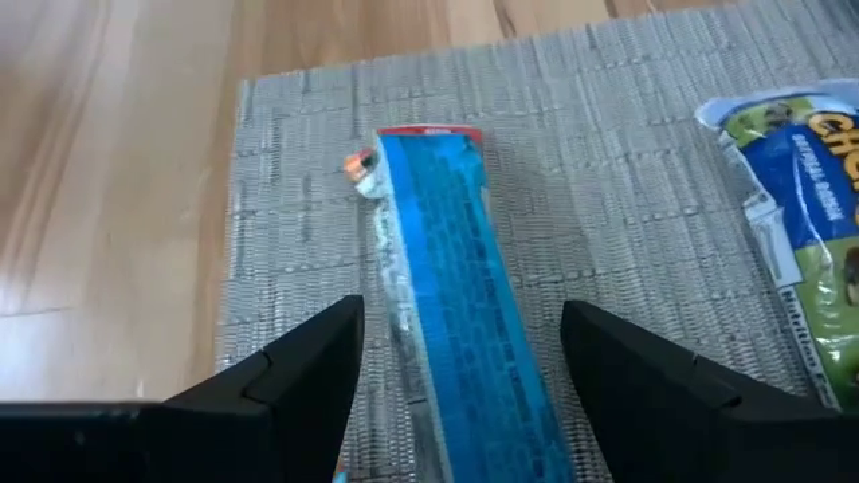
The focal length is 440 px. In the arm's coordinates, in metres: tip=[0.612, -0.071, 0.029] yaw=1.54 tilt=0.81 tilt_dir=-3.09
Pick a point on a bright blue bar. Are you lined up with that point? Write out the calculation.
Bright blue bar: pixel (450, 269)
Where the gripper would land if lowered straight down: (473, 320)
Error right in the image ≈ -0.005 m
Error up in the image ≈ 0.011 m
Image right, in the arm's axes = (cos(yaw), sin(yaw)) = (cos(1.54), sin(1.54)) = (0.031, 1.000)
Image up, in the arm's axes = (-sin(yaw), cos(yaw)) = (-1.000, 0.031)
Move = error right × image right + error up × image up = -0.005 × (0.031, 1.000) + 0.011 × (-1.000, 0.031) = (-0.011, -0.005) m
Goal = tip + move = (0.612, -0.071) + (-0.011, -0.005) = (0.601, -0.076) m
Length of the move = √((-0.011)² + (-0.005)²) = 0.012 m
Lined up (within 0.02 m)? 0.012 < 0.02, so yes
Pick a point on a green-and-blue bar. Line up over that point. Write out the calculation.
Green-and-blue bar: pixel (805, 201)
Where the gripper would land if lowered straight down: (473, 320)
Error right in the image ≈ 0.080 m
Error up in the image ≈ 0.022 m
Image right, in the arm's axes = (cos(yaw), sin(yaw)) = (cos(1.54), sin(1.54)) = (0.031, 1.000)
Image up, in the arm's axes = (-sin(yaw), cos(yaw)) = (-1.000, 0.031)
Move = error right × image right + error up × image up = 0.080 × (0.031, 1.000) + 0.022 × (-1.000, 0.031) = (-0.020, 0.081) m
Goal = tip + move = (0.612, -0.071) + (-0.020, 0.081) = (0.592, 0.010) m
Length of the move = √((-0.020)² + 0.081²) = 0.083 m
Lined up already (within 0.02 m)? 0.083 ≥ 0.02, so no
